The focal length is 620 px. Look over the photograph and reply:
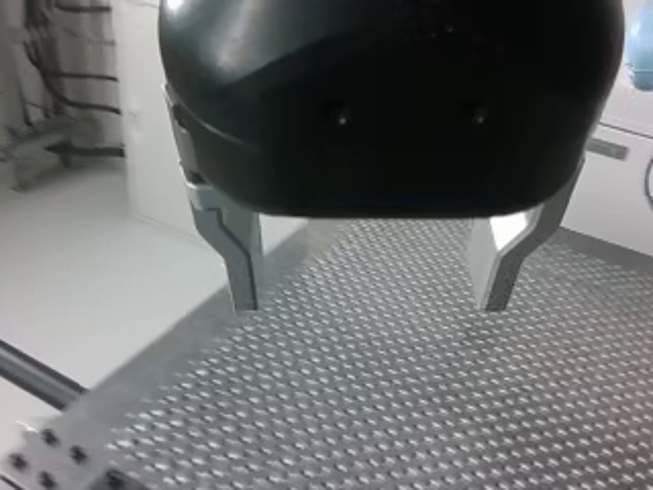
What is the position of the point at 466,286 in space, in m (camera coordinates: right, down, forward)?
(0.170, 0.051, 0.752)

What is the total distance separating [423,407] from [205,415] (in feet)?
0.653

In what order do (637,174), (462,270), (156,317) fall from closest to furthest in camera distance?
1. (462,270)
2. (637,174)
3. (156,317)

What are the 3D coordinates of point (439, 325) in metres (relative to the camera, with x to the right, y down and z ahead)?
(0.125, 0.089, 0.680)

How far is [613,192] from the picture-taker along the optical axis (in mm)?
1306

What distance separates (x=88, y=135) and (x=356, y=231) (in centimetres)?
191.1

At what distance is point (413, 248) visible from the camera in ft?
2.677

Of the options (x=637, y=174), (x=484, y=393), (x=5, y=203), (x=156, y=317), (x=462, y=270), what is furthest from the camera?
(x=5, y=203)

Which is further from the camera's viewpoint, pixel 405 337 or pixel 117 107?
pixel 117 107

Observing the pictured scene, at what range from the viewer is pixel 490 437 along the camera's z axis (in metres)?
0.550

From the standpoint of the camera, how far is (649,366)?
26.08 inches

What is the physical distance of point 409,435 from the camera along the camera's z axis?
21.28 inches

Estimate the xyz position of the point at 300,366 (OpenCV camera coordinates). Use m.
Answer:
(-0.025, 0.118, 0.599)

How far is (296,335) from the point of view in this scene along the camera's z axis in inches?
25.14

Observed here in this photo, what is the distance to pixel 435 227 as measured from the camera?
0.867 metres

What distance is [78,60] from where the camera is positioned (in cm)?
229.7

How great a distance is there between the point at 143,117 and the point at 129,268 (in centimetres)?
47.1

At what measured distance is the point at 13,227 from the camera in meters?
2.067

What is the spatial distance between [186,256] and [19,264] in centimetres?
50.1

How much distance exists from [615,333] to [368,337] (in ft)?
0.948

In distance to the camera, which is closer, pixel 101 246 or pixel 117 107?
pixel 101 246

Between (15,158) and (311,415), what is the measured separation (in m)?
2.049

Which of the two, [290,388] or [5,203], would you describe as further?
[5,203]
